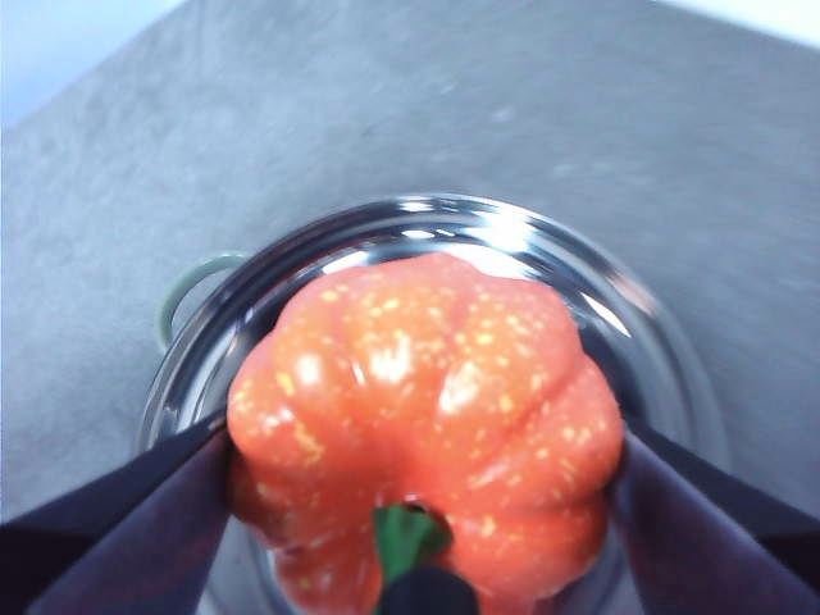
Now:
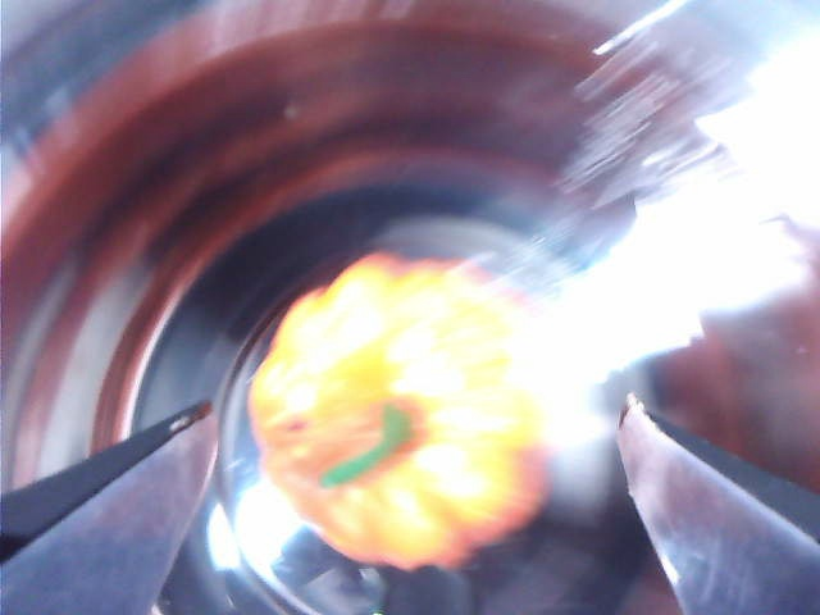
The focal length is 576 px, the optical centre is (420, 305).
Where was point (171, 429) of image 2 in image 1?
on the gripper
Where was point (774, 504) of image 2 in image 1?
on the gripper
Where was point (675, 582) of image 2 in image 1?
on the gripper
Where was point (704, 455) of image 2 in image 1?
on the gripper
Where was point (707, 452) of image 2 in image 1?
on the gripper
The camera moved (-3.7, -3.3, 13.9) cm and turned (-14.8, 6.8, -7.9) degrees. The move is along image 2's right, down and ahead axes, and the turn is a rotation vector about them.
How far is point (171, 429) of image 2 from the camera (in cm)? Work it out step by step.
Match in image 1: it moves with the camera, so can't triangulate
Depth by eye ≈ 11.0 cm
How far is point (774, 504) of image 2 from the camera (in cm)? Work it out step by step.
Match in image 1: it moves with the camera, so can't triangulate
Depth by eye ≈ 8.8 cm
